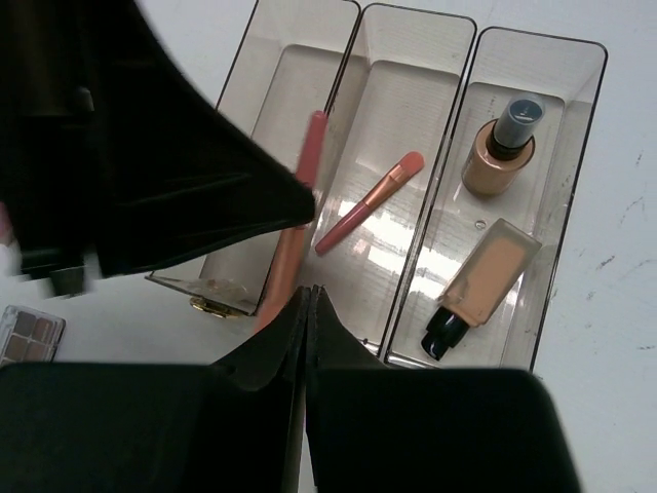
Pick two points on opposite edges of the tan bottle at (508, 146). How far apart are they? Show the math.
Real size ≈ 3.6 cm
Endpoints: (483, 126), (527, 162)
Size in pixels = sqrt((527 - 483)^2 + (162 - 126)^2) = 57 px
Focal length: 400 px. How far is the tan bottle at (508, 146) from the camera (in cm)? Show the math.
Distance = focal length * real size / size in pixels = 400 * 3.6 / 57 = 25.3 cm
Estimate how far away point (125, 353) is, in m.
0.323
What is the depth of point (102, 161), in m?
0.103
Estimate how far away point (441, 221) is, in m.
0.300
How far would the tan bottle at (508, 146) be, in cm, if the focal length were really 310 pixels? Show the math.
Distance = focal length * real size / size in pixels = 310 * 3.6 / 57 = 19.6 cm
